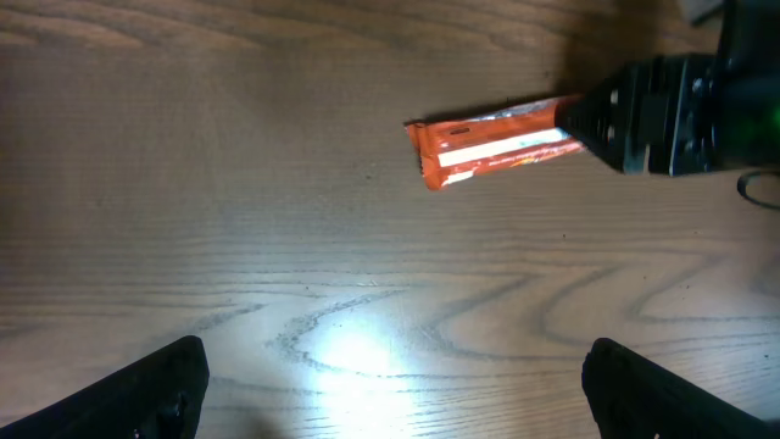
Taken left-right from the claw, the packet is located 8.9 centimeters right.
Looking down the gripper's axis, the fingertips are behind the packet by 22.6 centimeters.
